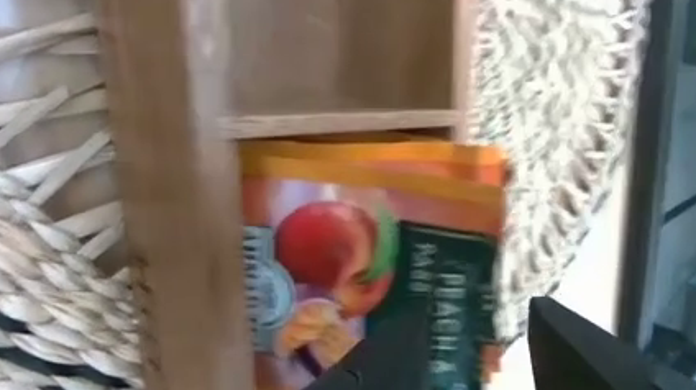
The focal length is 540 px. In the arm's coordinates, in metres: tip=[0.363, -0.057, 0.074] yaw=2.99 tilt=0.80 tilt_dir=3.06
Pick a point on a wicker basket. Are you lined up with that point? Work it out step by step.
Wicker basket: at (9, 197)
Where the gripper would land if lowered vertically: (462, 305)
Offset right in the image ≈ -0.062 m
Offset up in the image ≈ 0.021 m
Image right, in the arm's axes = (cos(yaw), sin(yaw)) = (cos(2.99), sin(2.99)) = (-0.989, 0.151)
Image up, in the arm's axes = (-sin(yaw), cos(yaw)) = (-0.151, -0.989)
Move = offset right · image right + offset up · image up = -0.062 · (-0.989, 0.151) + 0.021 · (-0.151, -0.989) = (0.058, -0.030) m
Target = tip + move = (0.363, -0.057) + (0.058, -0.030) = (0.421, -0.087) m
Distance to move = √(0.058² + (-0.030)²) = 0.065 m
Lined up (within 0.02 m)? 0.065 ≥ 0.02, so no
